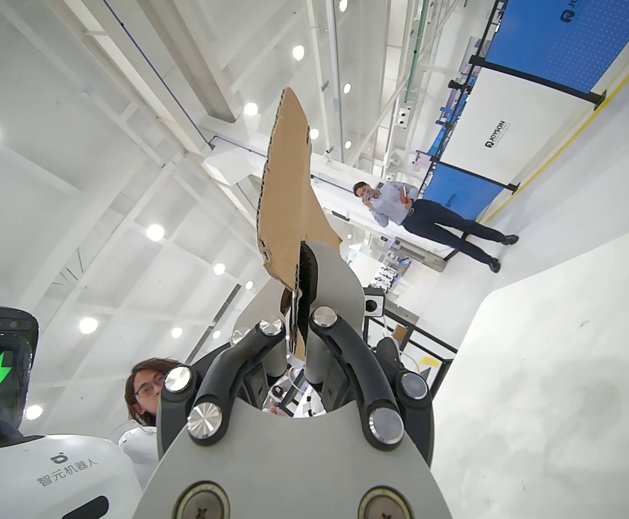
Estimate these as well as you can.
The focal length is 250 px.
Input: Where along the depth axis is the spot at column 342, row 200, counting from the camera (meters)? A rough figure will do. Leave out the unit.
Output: 3.3
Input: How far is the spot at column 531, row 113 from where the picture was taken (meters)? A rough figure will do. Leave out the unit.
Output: 2.3
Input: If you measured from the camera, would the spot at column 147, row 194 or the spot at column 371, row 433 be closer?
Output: spot at column 371, row 433
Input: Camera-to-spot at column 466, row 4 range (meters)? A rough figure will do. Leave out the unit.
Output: 3.7
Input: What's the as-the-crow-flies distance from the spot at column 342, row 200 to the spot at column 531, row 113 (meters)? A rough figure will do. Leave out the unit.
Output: 2.2
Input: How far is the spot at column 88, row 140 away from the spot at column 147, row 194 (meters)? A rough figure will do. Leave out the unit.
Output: 0.8
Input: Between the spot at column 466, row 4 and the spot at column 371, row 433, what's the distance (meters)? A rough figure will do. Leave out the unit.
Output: 6.1
